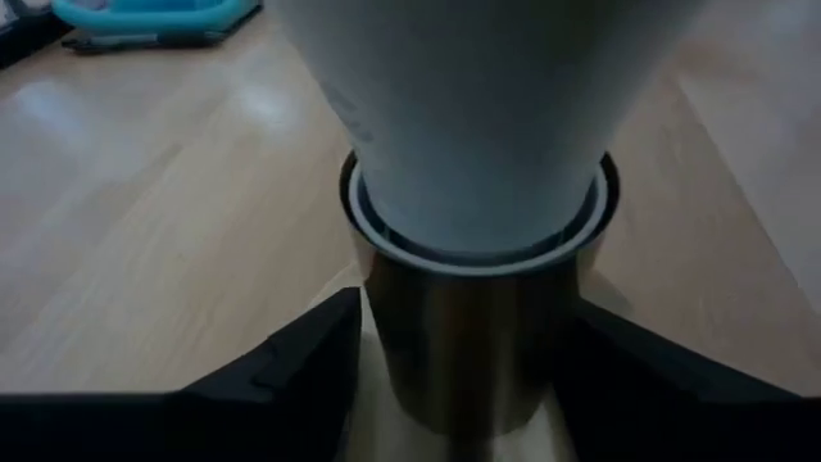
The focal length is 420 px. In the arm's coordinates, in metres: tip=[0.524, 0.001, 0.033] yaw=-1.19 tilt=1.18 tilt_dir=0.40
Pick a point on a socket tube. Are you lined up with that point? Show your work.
Socket tube: pixel (463, 347)
Going straight down, the gripper lands at: (452, 359)
Error right in the image ≈ 0.001 m
Error up in the image ≈ -0.025 m (measured in the arm's xy plane; from this camera angle, the point appears above the landing spot)
Image right, in the arm's axes = (cos(yaw), sin(yaw)) = (cos(-1.19), sin(-1.19)) = (0.372, -0.928)
Image up, in the arm's axes = (-sin(yaw), cos(yaw)) = (0.928, 0.372)
Move = error right × image right + error up × image up = 0.001 × (0.372, -0.928) + (-0.025) × (0.928, 0.372) = (-0.023, -0.010) m
Target = tip + move = (0.524, 0.001) + (-0.023, -0.010) = (0.501, -0.009) m
Distance to move = √((-0.023)² + (-0.010)²) = 0.025 m
Lined up (within 0.02 m)? 0.025 ≥ 0.02, so no
